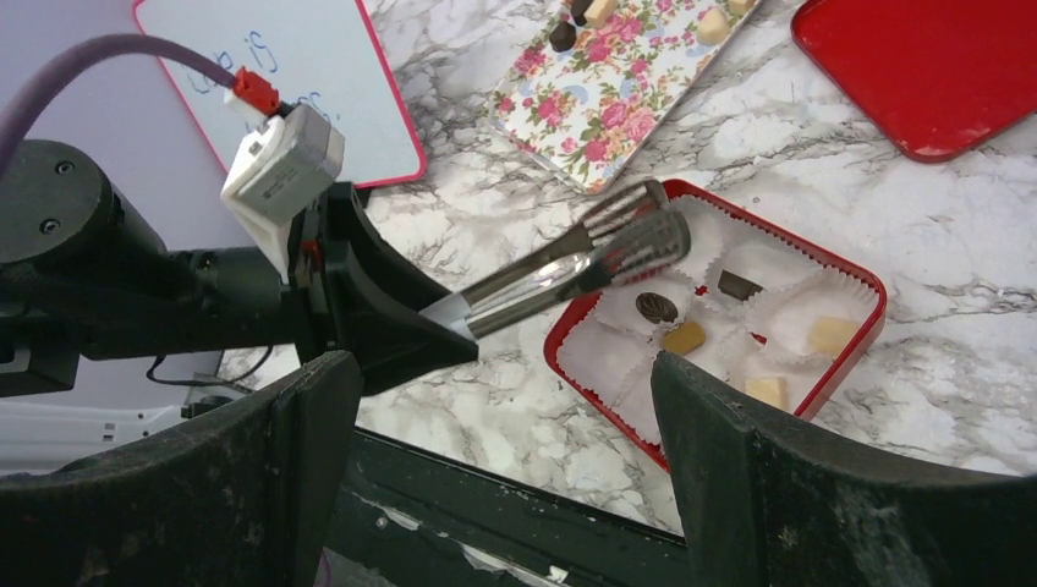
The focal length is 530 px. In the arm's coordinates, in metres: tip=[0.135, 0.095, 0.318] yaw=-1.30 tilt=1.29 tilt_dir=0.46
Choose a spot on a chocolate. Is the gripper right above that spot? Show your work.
Chocolate: at (657, 308)
Going straight down, the gripper lands at: (736, 446)
Gap right in the picture ≈ -0.046 m
Gap up in the picture ≈ 0.114 m
Picture right, in the arm's axes = (cos(yaw), sin(yaw)) = (cos(-1.30), sin(-1.30)) = (0.267, -0.964)
Picture up, in the arm's axes = (-sin(yaw), cos(yaw)) = (0.964, 0.267)
Move = gap right * picture right + gap up * picture up = -0.046 * (0.267, -0.964) + 0.114 * (0.964, 0.267) = (0.098, 0.075) m
New position = tip + move = (0.135, 0.095) + (0.098, 0.075) = (0.233, 0.170) m
Distance to move = sqrt(0.098^2 + 0.075^2) = 0.123 m
Lined up (within 0.02 m)? 0.123 >= 0.02, so no
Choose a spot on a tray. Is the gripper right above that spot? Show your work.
Tray: at (822, 286)
Going straight down, the gripper lands at: (736, 446)
Gap right in the picture ≈ 0.077 m
Gap up in the picture ≈ 0.106 m
Picture right, in the arm's axes = (cos(yaw), sin(yaw)) = (cos(-1.30), sin(-1.30)) = (0.267, -0.964)
Picture up, in the arm's axes = (-sin(yaw), cos(yaw)) = (0.964, 0.267)
Move = gap right * picture right + gap up * picture up = 0.077 * (0.267, -0.964) + 0.106 * (0.964, 0.267) = (0.123, -0.046) m
New position = tip + move = (0.135, 0.095) + (0.123, -0.046) = (0.258, 0.049) m
Distance to move = sqrt(0.123^2 + (-0.046)^2) = 0.131 m
Lined up (within 0.02 m)? 0.131 >= 0.02, so no
